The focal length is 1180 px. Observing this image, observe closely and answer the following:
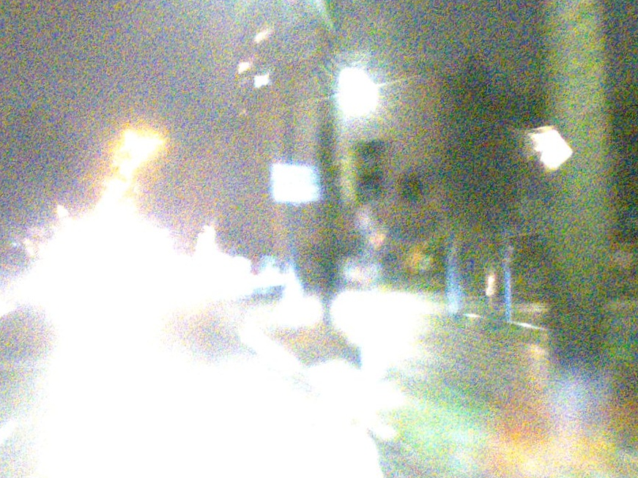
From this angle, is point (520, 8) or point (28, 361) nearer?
point (520, 8)

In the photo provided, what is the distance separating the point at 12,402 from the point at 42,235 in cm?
5867

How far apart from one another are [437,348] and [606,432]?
9802 mm

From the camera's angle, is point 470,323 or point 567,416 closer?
point 567,416

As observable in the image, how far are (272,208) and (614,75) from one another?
57.1ft

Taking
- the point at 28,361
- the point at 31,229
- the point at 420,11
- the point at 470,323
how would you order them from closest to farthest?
1. the point at 28,361
2. the point at 420,11
3. the point at 470,323
4. the point at 31,229

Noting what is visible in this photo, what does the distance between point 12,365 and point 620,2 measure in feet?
36.7

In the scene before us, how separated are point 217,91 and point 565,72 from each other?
17442 millimetres

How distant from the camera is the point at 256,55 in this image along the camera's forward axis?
986 inches

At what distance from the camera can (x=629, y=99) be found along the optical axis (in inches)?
321

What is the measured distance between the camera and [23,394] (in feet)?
43.5

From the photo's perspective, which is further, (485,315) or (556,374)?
(485,315)

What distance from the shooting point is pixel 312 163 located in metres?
25.3

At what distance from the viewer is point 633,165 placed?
8.07 metres

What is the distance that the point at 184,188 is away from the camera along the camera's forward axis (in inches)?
986

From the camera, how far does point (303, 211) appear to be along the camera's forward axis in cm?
2534

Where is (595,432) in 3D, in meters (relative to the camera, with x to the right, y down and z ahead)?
(1.80, 1.21, 7.96)

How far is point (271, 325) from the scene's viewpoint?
2420 centimetres

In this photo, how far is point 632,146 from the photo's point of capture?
8020 millimetres

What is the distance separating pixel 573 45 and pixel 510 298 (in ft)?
49.8

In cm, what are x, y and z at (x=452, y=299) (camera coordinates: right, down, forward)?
(289, 127, 2645)

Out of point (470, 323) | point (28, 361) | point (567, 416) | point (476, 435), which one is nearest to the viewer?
point (567, 416)

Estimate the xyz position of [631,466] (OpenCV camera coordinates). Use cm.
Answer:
(193, 135, 758)
